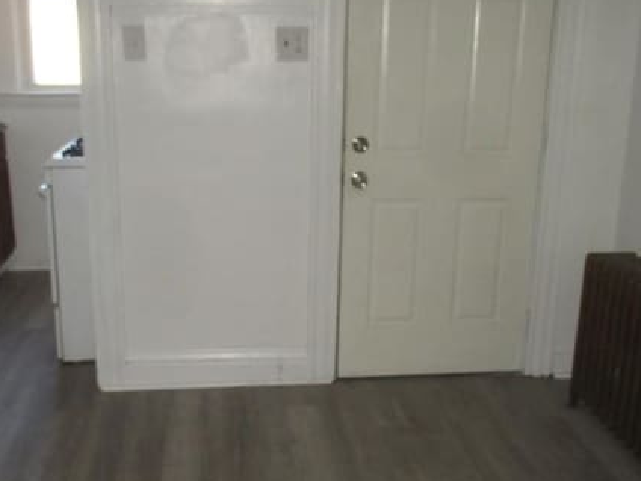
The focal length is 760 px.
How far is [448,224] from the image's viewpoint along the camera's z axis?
333cm

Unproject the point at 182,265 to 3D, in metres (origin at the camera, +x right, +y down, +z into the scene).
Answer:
(-0.59, 0.11, 3.23)

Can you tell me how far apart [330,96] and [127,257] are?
1.08 meters

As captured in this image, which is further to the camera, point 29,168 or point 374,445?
point 29,168

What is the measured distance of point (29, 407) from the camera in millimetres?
3143

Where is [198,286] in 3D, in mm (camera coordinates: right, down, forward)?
(-524, 199, 3267)

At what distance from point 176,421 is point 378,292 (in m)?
1.02

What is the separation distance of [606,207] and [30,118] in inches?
134

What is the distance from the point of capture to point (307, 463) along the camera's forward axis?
2.79 meters

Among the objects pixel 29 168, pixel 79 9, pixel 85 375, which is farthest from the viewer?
pixel 29 168

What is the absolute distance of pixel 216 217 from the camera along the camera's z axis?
3201mm

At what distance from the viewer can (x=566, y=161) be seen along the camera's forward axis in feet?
10.8

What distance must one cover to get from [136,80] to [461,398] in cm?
191

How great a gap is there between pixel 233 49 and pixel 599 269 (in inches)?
66.1

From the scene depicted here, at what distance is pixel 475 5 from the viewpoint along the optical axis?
3105mm

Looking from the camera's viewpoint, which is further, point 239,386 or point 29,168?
point 29,168

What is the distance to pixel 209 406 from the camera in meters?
3.20

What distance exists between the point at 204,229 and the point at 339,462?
3.63ft

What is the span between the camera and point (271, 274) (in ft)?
10.8

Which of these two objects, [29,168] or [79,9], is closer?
[79,9]

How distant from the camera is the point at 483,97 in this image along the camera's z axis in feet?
10.5

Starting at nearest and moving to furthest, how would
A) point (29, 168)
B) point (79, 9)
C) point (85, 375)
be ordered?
1. point (79, 9)
2. point (85, 375)
3. point (29, 168)

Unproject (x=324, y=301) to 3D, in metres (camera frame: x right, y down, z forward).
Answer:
(0.02, 0.27, 3.32)
